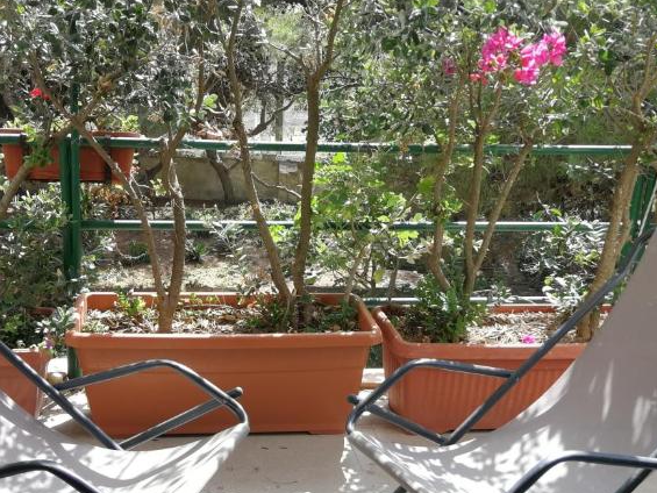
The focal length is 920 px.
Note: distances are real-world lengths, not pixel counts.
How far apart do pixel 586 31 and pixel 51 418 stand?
2.52m

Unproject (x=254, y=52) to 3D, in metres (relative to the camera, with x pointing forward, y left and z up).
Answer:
(3.55, 0.29, 0.75)

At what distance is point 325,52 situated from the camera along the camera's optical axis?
336 centimetres

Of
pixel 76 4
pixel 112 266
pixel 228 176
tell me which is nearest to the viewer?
pixel 76 4

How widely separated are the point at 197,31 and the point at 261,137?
2.92 meters

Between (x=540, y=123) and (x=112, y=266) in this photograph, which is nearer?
(x=540, y=123)

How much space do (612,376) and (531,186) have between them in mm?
3099

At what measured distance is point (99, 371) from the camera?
123 inches

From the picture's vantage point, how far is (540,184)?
557cm

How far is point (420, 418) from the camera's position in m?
3.50

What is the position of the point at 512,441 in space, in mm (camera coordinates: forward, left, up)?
(2700, -542, -575)

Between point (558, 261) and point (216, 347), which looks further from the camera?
point (558, 261)

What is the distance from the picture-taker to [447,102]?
3.53 meters

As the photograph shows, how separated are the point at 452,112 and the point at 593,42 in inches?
22.5

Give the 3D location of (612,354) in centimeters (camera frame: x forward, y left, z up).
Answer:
(271, -84, -32)

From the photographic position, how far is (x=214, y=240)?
13.3ft

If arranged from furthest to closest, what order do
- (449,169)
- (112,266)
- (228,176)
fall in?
(228,176), (112,266), (449,169)

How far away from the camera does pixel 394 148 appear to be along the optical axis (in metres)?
3.61

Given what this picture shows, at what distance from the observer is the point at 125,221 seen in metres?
3.68

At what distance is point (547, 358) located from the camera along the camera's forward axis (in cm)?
347

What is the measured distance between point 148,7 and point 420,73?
104cm

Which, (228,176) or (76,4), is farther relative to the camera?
(228,176)

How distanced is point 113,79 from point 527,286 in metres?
2.28
